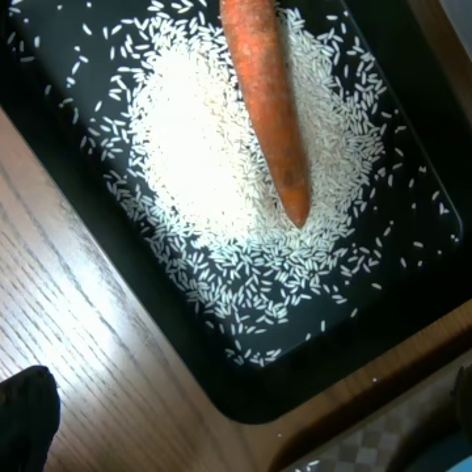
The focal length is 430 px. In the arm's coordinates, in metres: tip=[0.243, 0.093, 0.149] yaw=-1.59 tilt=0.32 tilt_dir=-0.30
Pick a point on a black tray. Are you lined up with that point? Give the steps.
Black tray: pixel (253, 392)
Spot straight below the gripper: (228, 255)
Gap right in the picture ≈ 0.015 m
Gap up in the picture ≈ -0.081 m
Picture right, in the arm's axes = (cos(yaw), sin(yaw)) = (cos(-1.59), sin(-1.59)) = (-0.019, -1.000)
Picture up, in the arm's axes = (-sin(yaw), cos(yaw)) = (1.000, -0.019)
Move = gap right · picture right + gap up · picture up = 0.015 · (-0.019, -1.000) + (-0.081) · (1.000, -0.019) = (-0.081, -0.013) m
New position = tip + move = (0.243, 0.093) + (-0.081, -0.013) = (0.162, 0.080) m
Length of the move = √((-0.081)² + (-0.013)²) = 0.082 m
Lined up (within 0.02 m)? 0.082 ≥ 0.02, so no
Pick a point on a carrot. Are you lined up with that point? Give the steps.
Carrot: pixel (249, 21)
Spot straight below the gripper: (228, 255)
Gap right in the picture ≈ 0.009 m
Gap up in the picture ≈ 0.120 m
Picture right, in the arm's axes = (cos(yaw), sin(yaw)) = (cos(-1.59), sin(-1.59)) = (-0.019, -1.000)
Picture up, in the arm's axes = (-sin(yaw), cos(yaw)) = (1.000, -0.019)
Move = gap right · picture right + gap up · picture up = 0.009 · (-0.019, -1.000) + 0.120 · (1.000, -0.019) = (0.120, -0.011) m
New position = tip + move = (0.243, 0.093) + (0.120, -0.011) = (0.363, 0.082) m
Length of the move = √(0.120² + (-0.011)²) = 0.121 m
Lined up (within 0.02 m)? 0.121 ≥ 0.02, so no
